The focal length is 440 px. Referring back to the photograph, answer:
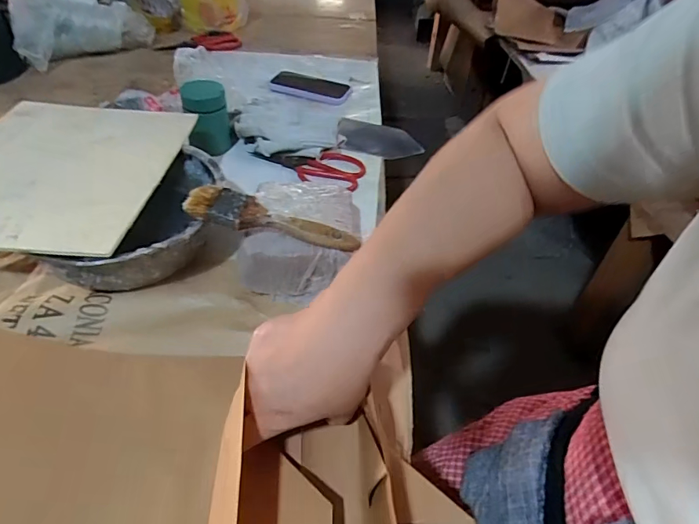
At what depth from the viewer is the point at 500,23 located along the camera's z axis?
1.512 m

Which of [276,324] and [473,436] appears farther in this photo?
[473,436]

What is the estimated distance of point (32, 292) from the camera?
1.478ft

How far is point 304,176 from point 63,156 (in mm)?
304

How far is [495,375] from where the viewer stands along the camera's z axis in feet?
4.147

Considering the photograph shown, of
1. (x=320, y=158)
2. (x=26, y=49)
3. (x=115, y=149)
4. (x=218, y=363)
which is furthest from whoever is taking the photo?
(x=26, y=49)

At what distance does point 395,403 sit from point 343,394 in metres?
0.118

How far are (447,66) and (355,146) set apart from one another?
7.204 ft

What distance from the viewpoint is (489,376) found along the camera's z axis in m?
1.265

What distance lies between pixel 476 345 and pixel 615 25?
109.5 cm

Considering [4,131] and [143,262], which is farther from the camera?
[4,131]

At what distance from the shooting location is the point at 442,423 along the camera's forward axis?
3.952ft

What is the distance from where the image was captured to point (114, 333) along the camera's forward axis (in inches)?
16.51

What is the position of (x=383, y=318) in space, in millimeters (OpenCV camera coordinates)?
(22, 37, 292)

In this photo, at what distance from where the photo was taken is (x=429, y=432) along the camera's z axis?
1193 millimetres

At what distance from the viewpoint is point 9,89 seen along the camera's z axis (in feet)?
2.581

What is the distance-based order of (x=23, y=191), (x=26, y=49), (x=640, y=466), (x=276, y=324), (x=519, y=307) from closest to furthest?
(x=640, y=466) → (x=276, y=324) → (x=23, y=191) → (x=26, y=49) → (x=519, y=307)

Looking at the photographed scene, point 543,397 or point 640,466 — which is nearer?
point 640,466

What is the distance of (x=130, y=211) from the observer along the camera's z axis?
436 millimetres

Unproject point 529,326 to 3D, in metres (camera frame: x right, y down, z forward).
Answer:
(0.516, 0.186, 1.295)

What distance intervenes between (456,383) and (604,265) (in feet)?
1.708

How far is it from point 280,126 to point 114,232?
1.173 feet

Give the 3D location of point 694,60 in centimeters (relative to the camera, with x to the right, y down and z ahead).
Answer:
(16.8, -9.8, 22.3)
